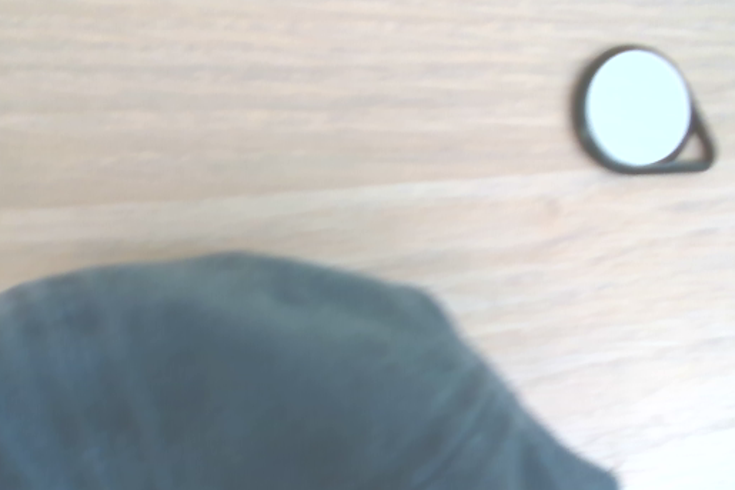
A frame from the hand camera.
Set the gripper width for the round white disc: how wide is it?
(A) 5.3 cm (B) 3.0 cm (C) 9.4 cm (D) 16.6 cm
Answer: B
What distance separates the round white disc from the camera?
(A) 23.2 cm (B) 14.7 cm
Answer: A
